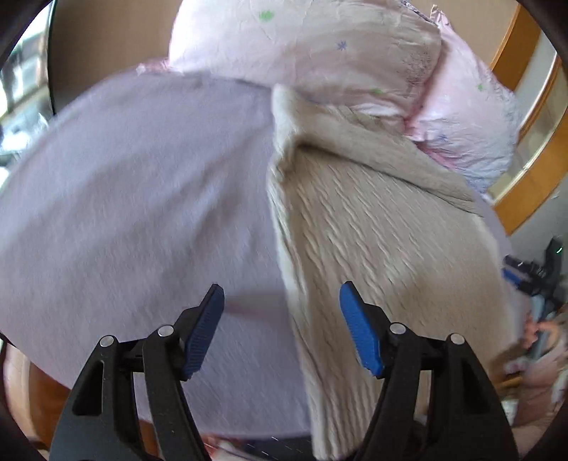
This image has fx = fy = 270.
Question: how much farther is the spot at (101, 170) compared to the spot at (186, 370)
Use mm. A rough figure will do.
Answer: It's 112mm farther away.

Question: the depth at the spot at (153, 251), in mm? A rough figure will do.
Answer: It's 149mm away.

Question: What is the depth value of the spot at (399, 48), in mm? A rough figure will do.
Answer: 305mm, roughly.

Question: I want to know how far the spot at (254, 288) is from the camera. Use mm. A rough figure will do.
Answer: About 154mm from the camera.

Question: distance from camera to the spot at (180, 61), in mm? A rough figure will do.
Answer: I'd say 301mm.

